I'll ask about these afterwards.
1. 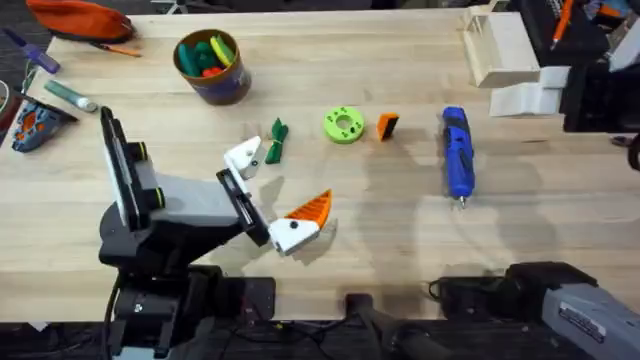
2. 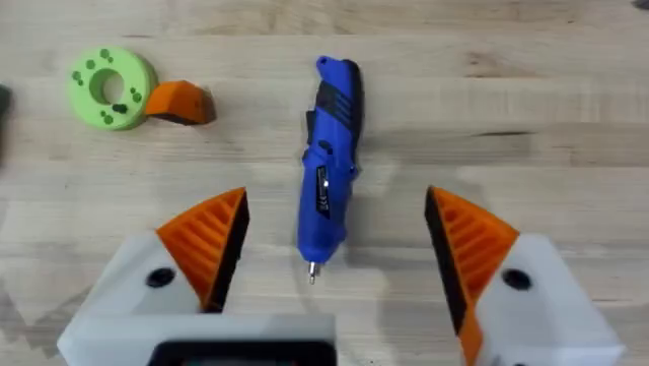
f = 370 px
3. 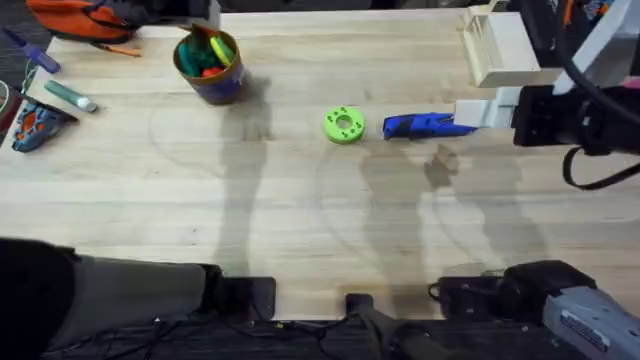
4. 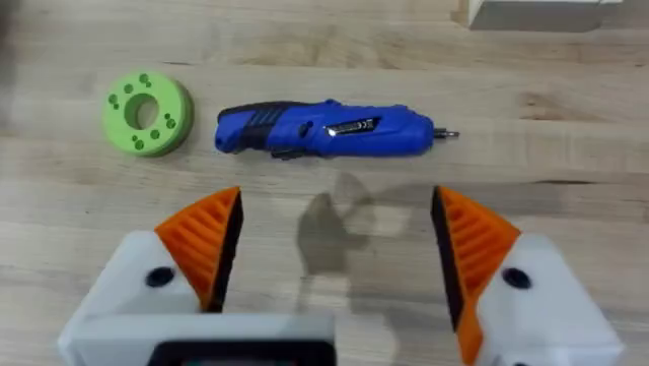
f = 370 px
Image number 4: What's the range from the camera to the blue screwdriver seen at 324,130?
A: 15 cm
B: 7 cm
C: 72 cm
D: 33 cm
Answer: D: 33 cm
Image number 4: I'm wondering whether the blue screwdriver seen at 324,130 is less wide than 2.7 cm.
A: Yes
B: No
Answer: B: No
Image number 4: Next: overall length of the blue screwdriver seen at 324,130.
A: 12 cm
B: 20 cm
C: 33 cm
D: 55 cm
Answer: B: 20 cm
